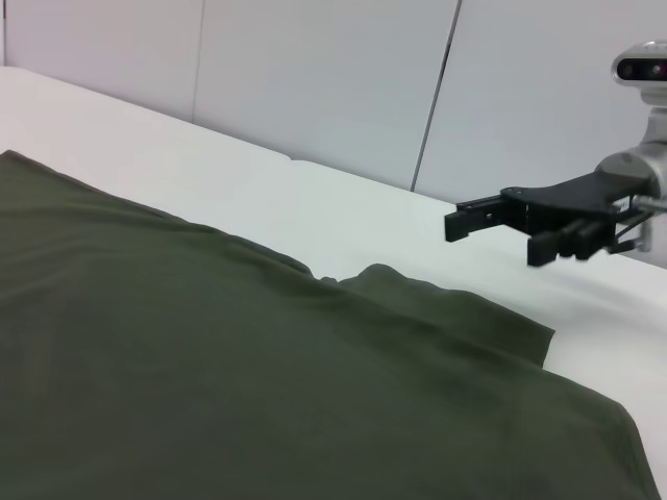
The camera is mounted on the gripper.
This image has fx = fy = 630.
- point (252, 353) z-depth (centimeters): 43.6
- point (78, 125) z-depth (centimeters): 87.4
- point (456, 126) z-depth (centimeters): 83.5
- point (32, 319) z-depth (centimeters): 42.9
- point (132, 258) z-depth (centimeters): 53.3
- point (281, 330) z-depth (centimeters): 46.8
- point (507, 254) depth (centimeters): 72.2
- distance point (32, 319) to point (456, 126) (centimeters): 58.7
